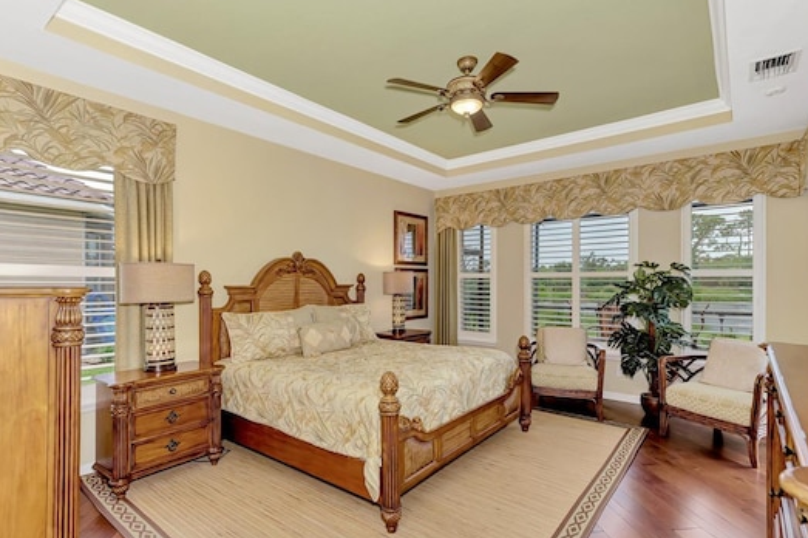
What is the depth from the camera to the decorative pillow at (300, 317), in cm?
429.3
